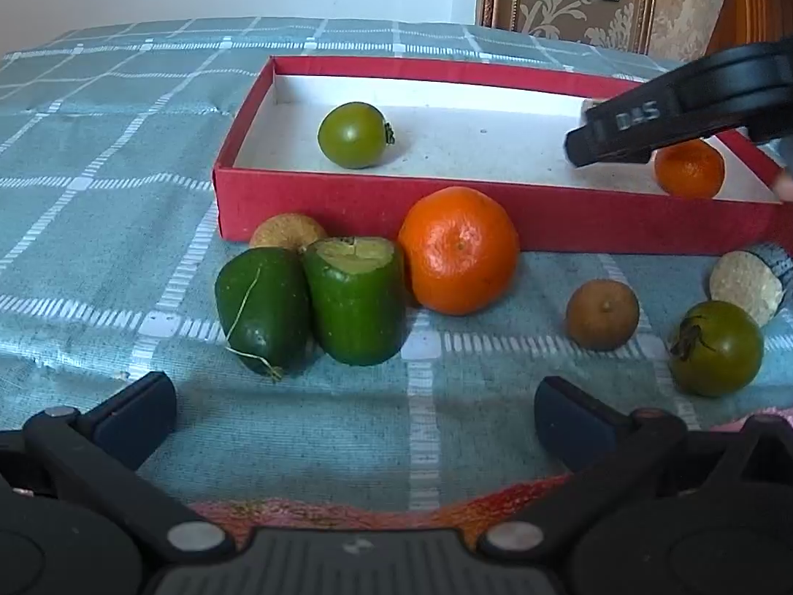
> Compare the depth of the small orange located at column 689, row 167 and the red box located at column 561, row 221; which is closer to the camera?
red box
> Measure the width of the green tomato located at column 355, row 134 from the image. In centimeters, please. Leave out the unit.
3.6
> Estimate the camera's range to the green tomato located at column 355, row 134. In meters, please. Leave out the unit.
0.264
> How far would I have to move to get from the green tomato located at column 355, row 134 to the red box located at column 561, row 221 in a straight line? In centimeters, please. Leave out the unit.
10.8
